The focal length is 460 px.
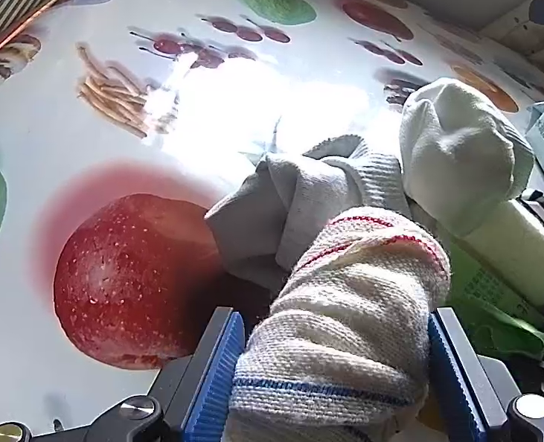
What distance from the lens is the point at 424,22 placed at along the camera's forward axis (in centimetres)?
50.0

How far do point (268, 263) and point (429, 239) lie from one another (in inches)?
2.60

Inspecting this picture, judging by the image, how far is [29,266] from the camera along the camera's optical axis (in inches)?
6.07

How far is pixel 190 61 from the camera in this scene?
0.906 feet

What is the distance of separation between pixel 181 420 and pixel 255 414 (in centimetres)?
2.4

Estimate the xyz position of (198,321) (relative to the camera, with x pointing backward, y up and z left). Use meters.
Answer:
(-0.163, -0.037, 0.027)

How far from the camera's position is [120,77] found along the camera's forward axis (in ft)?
0.793

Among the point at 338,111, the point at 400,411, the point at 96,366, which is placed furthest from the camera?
the point at 338,111

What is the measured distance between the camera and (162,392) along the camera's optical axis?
0.291 ft

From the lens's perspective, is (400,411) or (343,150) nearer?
(400,411)

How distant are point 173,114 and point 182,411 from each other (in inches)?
7.20

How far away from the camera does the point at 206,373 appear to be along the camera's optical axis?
0.095 m

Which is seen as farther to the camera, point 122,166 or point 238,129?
point 238,129

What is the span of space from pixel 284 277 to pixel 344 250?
0.056m

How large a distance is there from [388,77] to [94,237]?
0.888ft

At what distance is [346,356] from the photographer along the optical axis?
100 mm

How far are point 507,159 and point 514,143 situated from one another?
21 mm

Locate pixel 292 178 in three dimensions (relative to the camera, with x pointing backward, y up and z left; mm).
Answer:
(-157, 15, -7)

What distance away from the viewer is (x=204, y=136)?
23.2 centimetres

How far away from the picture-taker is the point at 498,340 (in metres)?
0.172

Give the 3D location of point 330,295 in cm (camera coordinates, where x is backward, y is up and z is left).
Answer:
(-11.2, -1.9, -1.4)

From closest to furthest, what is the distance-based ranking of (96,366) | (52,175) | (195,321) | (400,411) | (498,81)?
1. (400,411)
2. (96,366)
3. (195,321)
4. (52,175)
5. (498,81)

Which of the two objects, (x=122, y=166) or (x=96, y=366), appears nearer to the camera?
(x=96, y=366)
